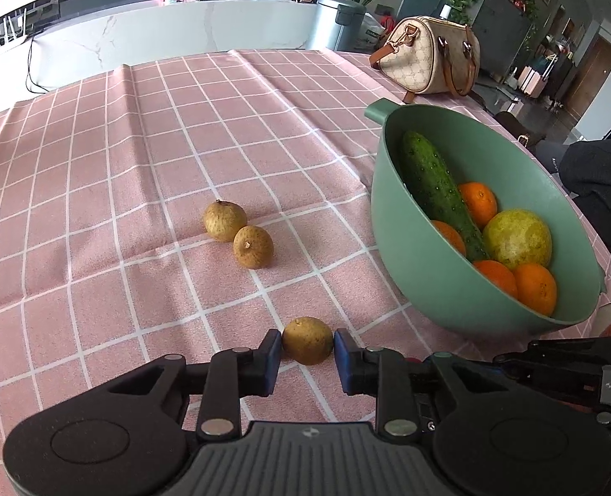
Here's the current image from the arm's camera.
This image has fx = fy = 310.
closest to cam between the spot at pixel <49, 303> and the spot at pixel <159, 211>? the spot at pixel <49, 303>
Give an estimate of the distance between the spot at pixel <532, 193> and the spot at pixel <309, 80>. 12.0 inches
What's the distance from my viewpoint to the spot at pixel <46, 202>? 7.2 inches
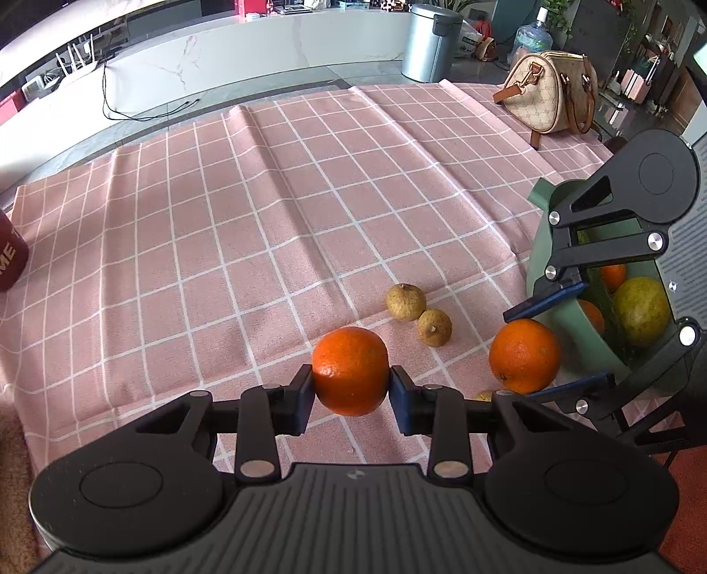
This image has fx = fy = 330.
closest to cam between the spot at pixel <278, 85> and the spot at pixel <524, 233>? the spot at pixel <524, 233>
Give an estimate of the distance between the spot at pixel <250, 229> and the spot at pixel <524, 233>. 9.9 inches
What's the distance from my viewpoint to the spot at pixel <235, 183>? 11.5 inches
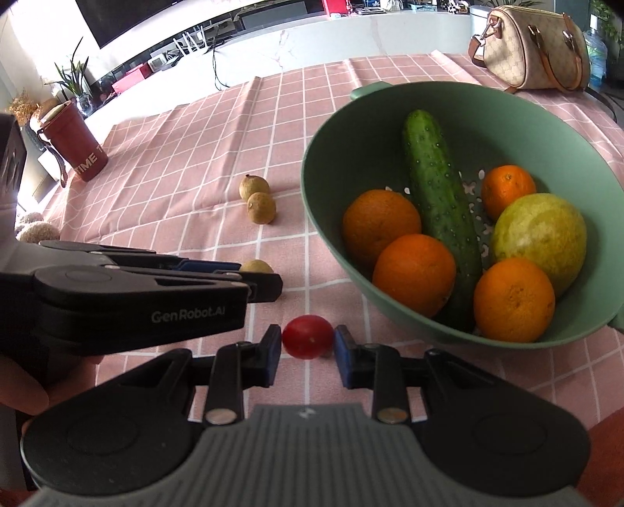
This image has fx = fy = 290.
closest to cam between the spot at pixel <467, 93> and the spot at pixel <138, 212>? the spot at pixel <467, 93>
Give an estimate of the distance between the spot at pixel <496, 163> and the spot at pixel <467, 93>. 2.4 inches
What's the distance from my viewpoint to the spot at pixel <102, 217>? 12.7 inches
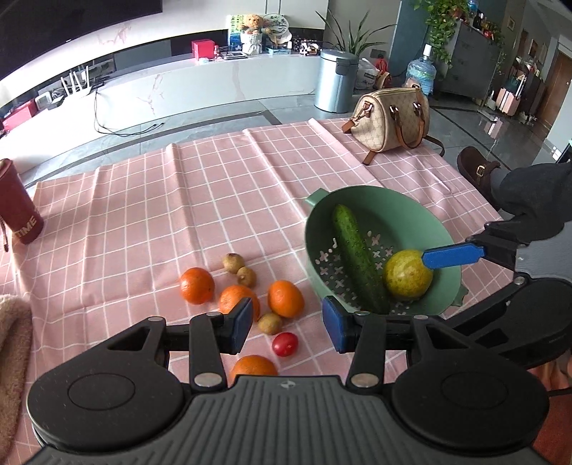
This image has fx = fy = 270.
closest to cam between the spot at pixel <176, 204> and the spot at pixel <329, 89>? the spot at pixel <176, 204>
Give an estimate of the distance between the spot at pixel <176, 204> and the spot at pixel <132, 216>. 3.1 inches
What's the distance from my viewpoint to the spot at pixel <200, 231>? 14.7 inches
